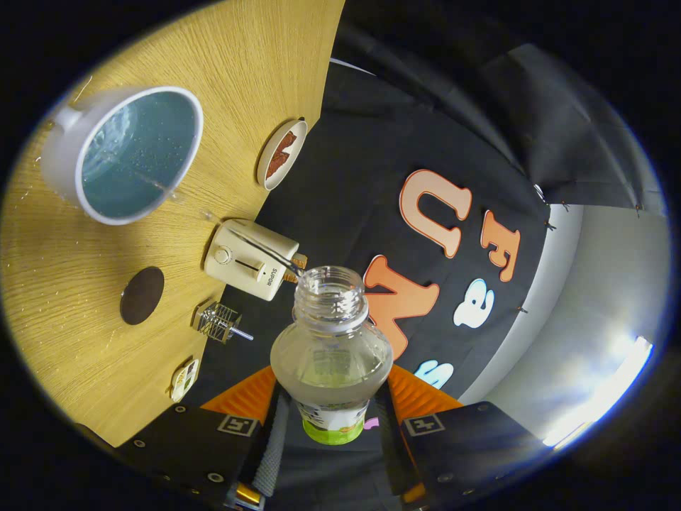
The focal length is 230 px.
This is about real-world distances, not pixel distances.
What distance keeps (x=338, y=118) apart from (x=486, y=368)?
152.5 cm

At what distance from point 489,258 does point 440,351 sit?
0.486 m

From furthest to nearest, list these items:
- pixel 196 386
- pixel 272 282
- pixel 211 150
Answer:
pixel 196 386 → pixel 272 282 → pixel 211 150

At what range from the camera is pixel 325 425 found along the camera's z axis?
0.367 feet

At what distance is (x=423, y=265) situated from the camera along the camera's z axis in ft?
2.465

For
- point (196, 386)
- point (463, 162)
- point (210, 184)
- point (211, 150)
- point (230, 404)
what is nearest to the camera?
point (230, 404)

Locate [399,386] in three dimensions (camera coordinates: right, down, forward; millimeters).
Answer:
(31, 77, 99)

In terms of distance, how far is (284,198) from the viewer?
65.5 cm

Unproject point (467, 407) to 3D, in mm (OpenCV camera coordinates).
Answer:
(54, 72, 66)

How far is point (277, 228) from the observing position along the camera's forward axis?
65.4 cm

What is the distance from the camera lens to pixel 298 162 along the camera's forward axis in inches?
26.02

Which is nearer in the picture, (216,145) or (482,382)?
(216,145)

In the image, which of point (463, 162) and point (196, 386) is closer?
point (196, 386)

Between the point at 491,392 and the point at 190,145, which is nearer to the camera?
the point at 190,145

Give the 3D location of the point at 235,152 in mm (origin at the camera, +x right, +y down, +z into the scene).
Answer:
(-159, -184, 299)

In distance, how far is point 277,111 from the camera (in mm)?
338

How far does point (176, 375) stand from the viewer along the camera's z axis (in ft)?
1.283

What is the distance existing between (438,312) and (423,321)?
69 millimetres

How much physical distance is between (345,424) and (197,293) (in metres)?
0.435

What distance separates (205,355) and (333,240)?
61.5 centimetres

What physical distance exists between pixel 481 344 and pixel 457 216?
26.77 inches

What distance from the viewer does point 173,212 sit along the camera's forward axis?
0.229 m

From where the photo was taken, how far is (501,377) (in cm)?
101.0
